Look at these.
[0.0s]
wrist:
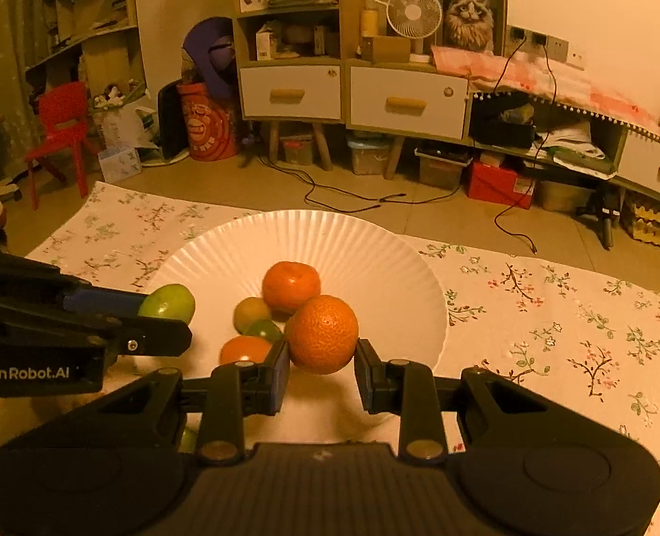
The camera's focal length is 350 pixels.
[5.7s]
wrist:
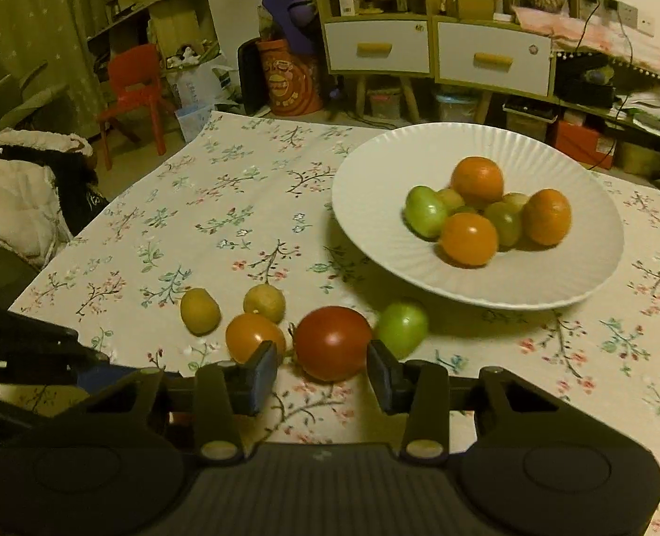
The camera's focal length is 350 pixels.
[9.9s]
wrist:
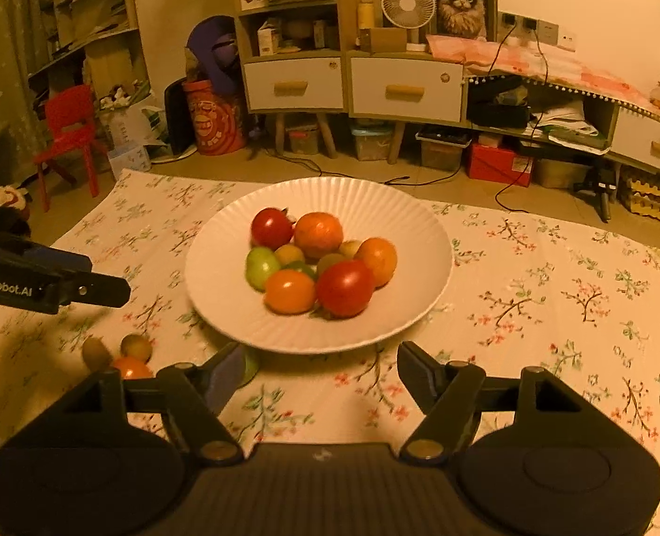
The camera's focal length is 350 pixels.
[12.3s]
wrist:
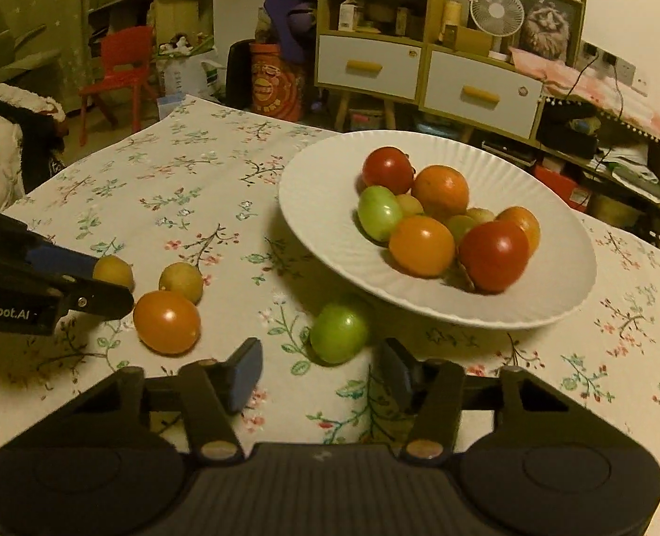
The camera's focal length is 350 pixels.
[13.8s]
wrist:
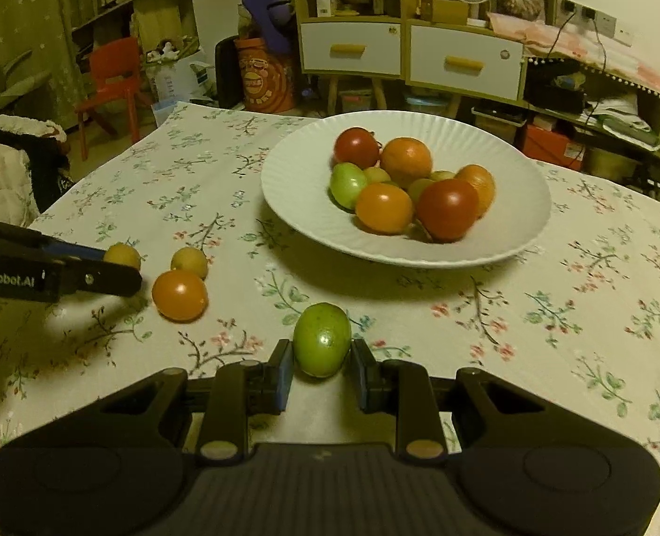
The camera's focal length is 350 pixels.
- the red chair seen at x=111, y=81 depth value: 128.9 cm
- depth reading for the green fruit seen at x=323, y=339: 14.0 cm
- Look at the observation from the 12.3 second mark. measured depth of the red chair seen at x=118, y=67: 125.2 cm
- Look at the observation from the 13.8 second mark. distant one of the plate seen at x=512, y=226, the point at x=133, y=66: the point at x=133, y=66
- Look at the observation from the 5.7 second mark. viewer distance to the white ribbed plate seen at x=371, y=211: 22.6 cm
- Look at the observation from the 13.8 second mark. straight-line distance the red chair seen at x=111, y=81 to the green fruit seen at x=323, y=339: 184.1 cm
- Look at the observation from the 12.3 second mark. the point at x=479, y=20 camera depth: 86.3 cm
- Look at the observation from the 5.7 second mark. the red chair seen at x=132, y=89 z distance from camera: 134.4 cm
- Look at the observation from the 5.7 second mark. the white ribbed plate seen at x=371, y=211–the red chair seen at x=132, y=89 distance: 171.3 cm
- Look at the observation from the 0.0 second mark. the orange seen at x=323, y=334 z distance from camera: 14.0 cm
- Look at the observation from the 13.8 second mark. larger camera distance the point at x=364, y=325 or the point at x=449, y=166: the point at x=449, y=166
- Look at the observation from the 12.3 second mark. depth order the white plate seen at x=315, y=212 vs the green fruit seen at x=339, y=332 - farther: the white plate
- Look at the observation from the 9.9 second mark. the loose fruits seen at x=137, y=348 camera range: 22.8 cm
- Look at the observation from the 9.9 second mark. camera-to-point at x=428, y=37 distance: 95.1 cm
